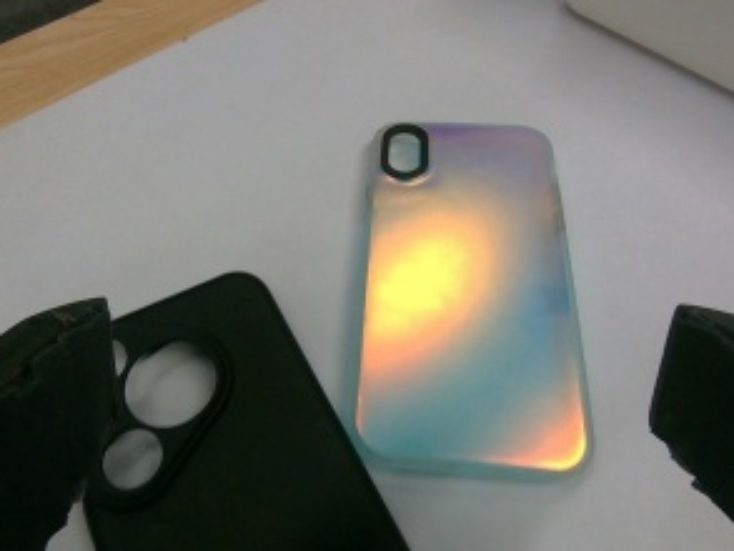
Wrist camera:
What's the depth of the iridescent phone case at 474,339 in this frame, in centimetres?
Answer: It's about 18.8 centimetres away.
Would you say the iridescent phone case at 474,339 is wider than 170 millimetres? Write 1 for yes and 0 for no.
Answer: 0
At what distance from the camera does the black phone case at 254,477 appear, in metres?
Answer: Roughly 0.156 metres from the viewpoint.
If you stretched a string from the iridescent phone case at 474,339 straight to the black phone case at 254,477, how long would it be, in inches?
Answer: ~3.4 inches
